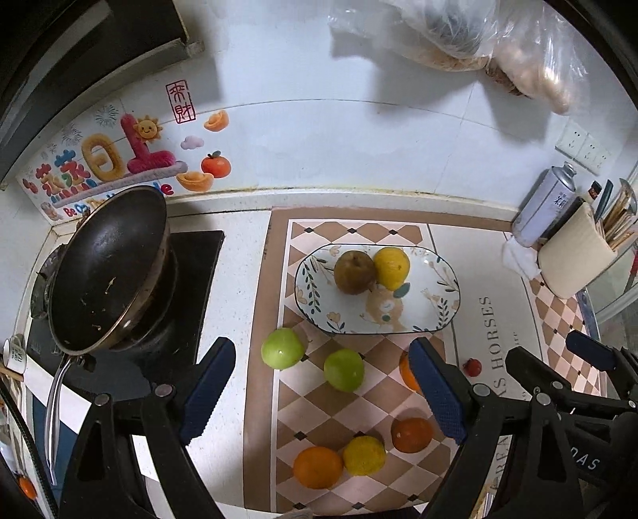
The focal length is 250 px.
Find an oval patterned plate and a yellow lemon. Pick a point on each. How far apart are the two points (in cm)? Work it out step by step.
Oval patterned plate: at (434, 315), depth ≈ 36.9 cm
Yellow lemon: at (392, 267), depth ≈ 35.8 cm
Offset across the image ≈ 11.1 cm
Depth offset = 36.9 - 35.8 = 1.1 cm
Distance = √(offset across the image² + depth offset²) = √(11.1² + 1.1²) = 11.2 cm
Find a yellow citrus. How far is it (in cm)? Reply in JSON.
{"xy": [364, 455], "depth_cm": 23.5}
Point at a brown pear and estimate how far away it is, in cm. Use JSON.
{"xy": [354, 272], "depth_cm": 35.4}
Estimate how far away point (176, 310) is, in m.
0.378
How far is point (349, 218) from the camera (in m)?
0.489
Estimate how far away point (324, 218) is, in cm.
48.9
